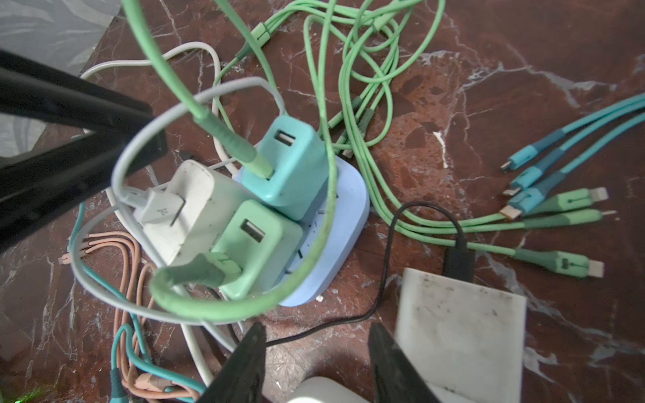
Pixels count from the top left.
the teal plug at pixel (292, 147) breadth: 40 millimetres
